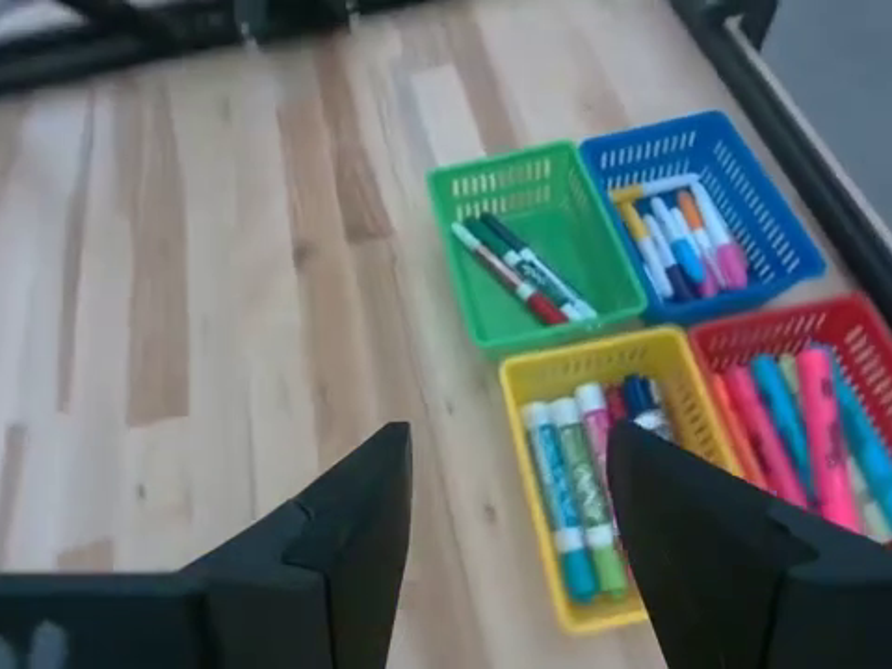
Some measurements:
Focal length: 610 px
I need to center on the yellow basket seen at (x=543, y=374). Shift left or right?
right

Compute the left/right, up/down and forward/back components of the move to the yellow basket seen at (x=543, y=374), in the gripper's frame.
right: 1.8 in, down: 3.8 in, forward: 9.6 in

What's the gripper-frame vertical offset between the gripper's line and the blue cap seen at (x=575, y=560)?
down: 7.1 in

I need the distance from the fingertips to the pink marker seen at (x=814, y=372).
13.0 in

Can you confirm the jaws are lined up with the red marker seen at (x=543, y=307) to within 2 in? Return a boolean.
false

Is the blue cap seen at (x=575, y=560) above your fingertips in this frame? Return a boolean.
false

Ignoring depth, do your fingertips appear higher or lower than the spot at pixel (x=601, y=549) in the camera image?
higher

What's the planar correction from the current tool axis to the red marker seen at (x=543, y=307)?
right: 2.1 in, down: 2.9 in

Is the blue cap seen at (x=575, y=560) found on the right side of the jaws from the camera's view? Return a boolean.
true

